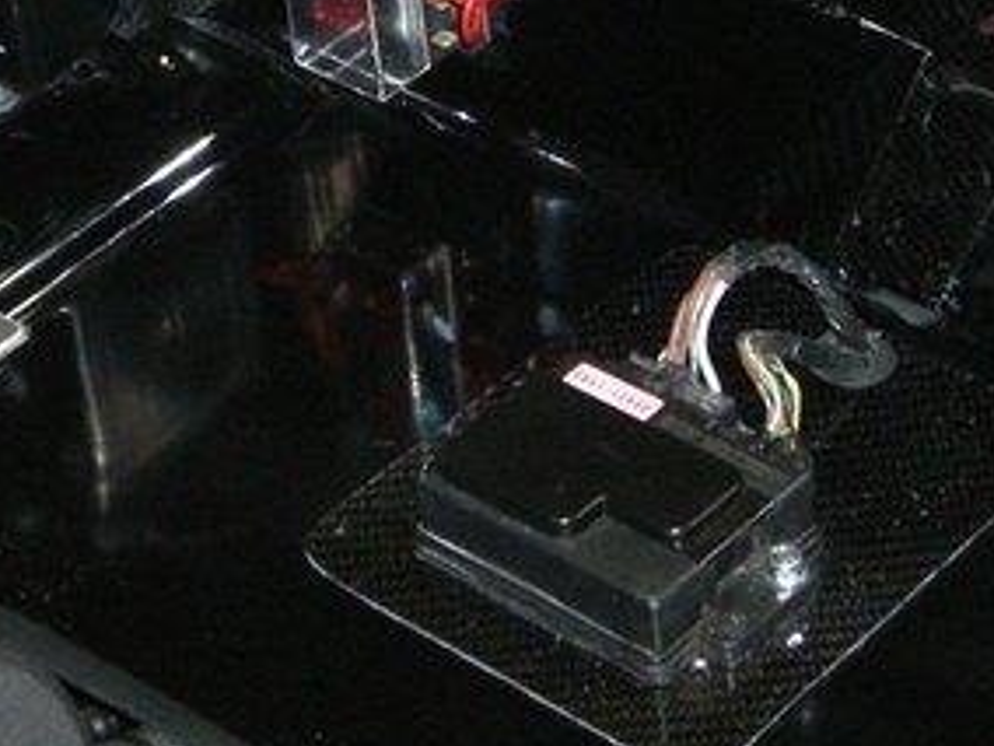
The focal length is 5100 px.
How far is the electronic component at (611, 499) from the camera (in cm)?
144.0
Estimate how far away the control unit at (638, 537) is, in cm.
144.0
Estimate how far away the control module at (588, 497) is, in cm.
144.0
